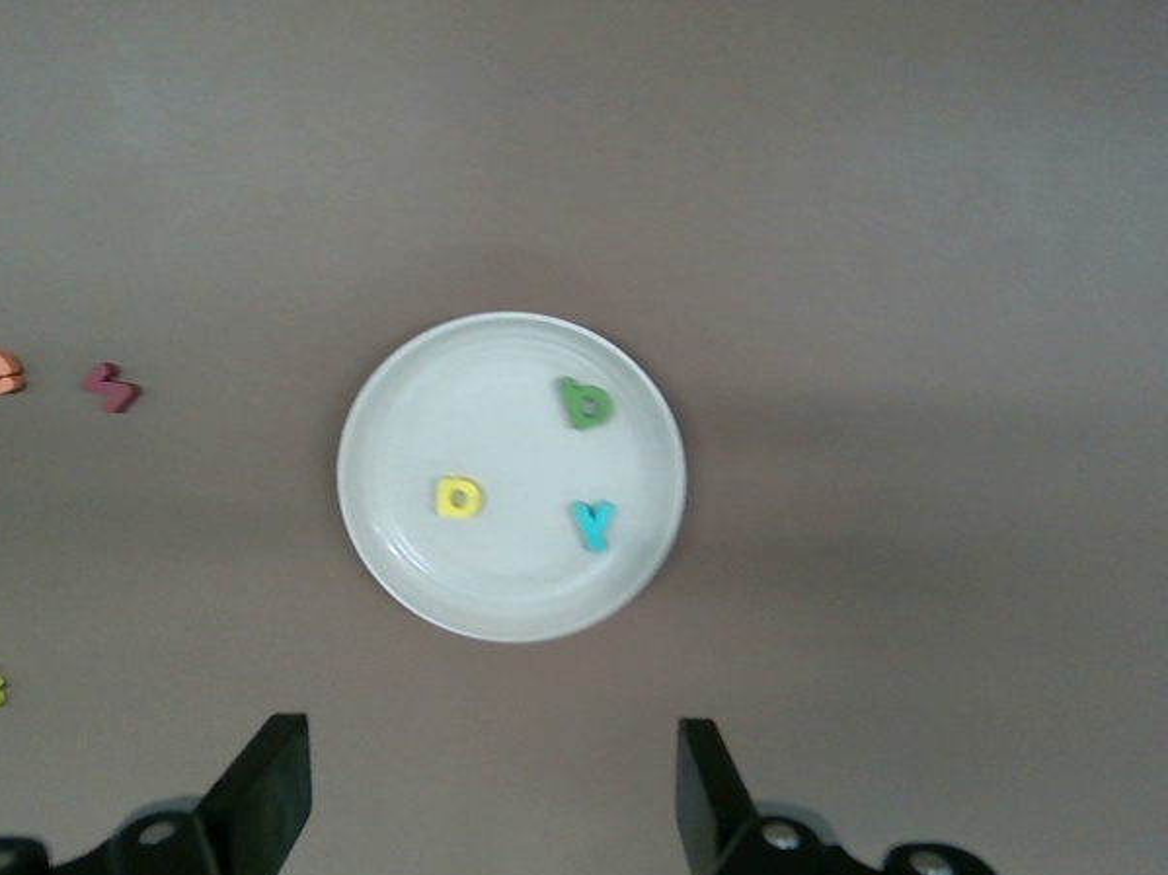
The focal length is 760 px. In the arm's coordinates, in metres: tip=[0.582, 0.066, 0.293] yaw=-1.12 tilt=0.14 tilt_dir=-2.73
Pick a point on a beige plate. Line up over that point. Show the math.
Beige plate: at (484, 402)
Going straight down, the gripper lands at: (527, 446)
Error right in the picture ≈ -0.025 m
Error up in the picture ≈ 0.027 m
Picture right, in the arm's axes = (cos(yaw), sin(yaw)) = (cos(-1.12), sin(-1.12)) = (0.436, -0.900)
Picture up, in the arm's axes = (-sin(yaw), cos(yaw)) = (0.900, 0.436)
Move = error right × picture right + error up × picture up = -0.025 × (0.436, -0.900) + 0.027 × (0.900, 0.436) = (0.013, 0.034) m
New position = tip + move = (0.582, 0.066) + (0.013, 0.034) = (0.595, 0.100) m
Distance to move = √(0.013² + 0.034²) = 0.036 m
Lined up to begin with (within 0.02 m)? 0.036 ≥ 0.02, so no
